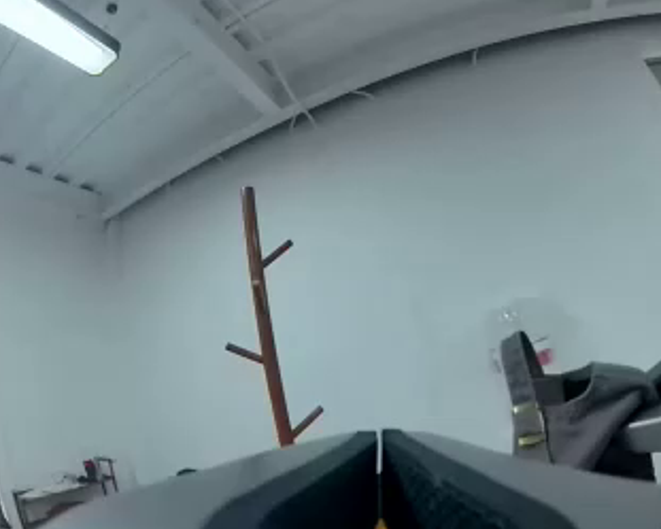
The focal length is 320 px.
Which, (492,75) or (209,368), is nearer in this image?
(492,75)

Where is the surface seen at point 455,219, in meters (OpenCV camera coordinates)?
(0.618, -0.228, 1.504)

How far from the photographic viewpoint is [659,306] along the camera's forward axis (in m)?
1.00

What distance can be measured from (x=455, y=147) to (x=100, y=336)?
2976mm

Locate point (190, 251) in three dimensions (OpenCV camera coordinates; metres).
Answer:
(-1.011, -0.096, 2.258)

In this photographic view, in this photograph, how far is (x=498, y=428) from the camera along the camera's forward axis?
1.23 m

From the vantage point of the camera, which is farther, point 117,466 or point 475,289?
point 117,466

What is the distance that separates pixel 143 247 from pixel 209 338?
42.26 inches

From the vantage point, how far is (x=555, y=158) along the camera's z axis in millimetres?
1331

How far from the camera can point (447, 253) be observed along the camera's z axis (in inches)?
58.81

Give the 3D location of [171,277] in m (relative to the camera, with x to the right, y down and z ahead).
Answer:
(-1.186, 0.087, 2.303)

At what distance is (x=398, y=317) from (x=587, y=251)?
0.97 m

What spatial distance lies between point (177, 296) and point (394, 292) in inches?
62.05

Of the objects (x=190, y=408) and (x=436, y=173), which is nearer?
(x=436, y=173)

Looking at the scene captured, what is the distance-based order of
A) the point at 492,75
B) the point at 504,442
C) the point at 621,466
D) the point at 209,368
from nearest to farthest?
the point at 621,466 < the point at 504,442 < the point at 492,75 < the point at 209,368

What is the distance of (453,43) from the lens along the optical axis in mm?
1469

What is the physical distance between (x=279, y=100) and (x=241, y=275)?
1.09 meters

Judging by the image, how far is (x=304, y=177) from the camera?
1.94m

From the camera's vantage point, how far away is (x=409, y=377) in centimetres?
146.5

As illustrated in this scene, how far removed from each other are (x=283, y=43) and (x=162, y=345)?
2.14 metres

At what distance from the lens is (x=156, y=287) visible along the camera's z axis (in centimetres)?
235.6

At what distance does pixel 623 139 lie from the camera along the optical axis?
118.2 centimetres

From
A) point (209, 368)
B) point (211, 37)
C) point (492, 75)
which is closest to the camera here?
point (211, 37)
